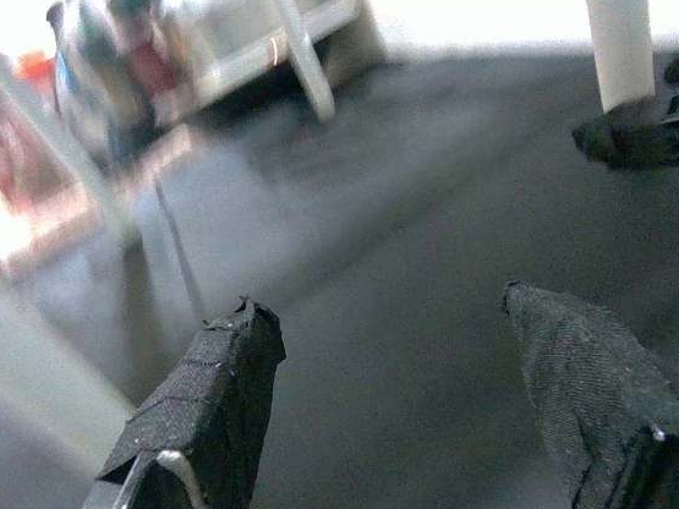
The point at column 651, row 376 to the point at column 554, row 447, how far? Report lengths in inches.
roughly 0.9 in

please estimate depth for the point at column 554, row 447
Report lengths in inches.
roughly 3.2 in

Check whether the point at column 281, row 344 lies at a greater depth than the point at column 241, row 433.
yes

